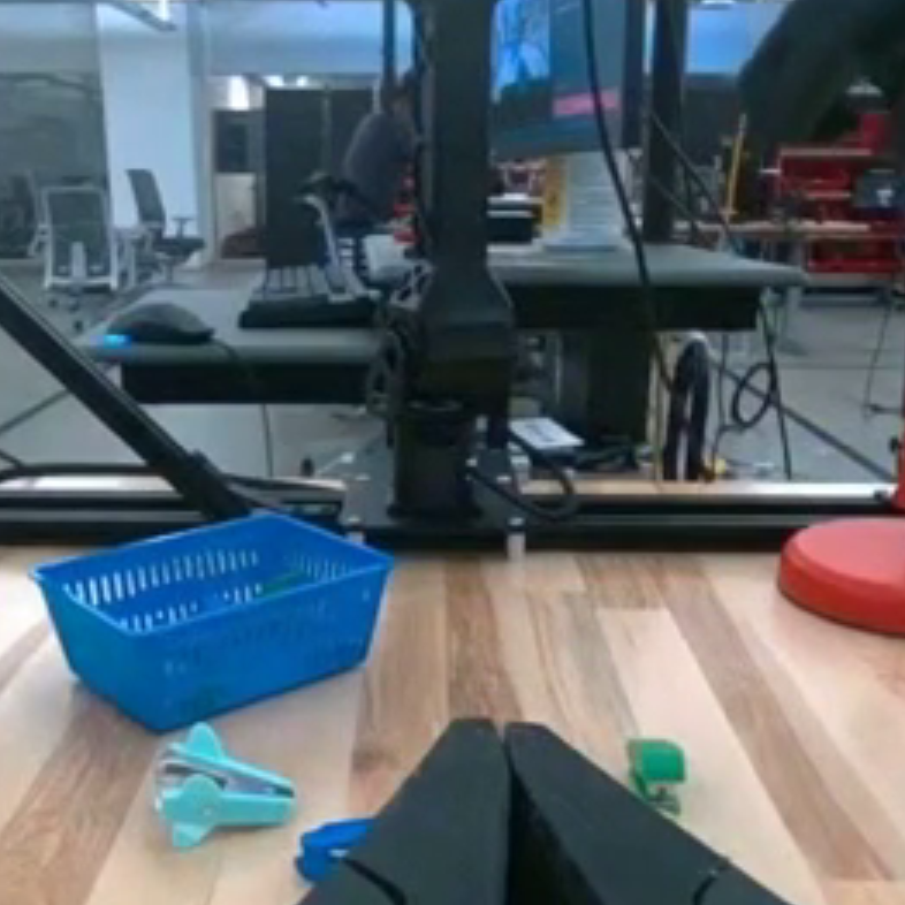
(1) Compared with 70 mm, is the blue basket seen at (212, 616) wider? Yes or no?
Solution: Yes
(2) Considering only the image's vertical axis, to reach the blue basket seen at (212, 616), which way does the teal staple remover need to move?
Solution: up
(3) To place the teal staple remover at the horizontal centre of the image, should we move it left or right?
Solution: right
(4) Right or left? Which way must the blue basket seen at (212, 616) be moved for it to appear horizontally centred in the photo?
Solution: right
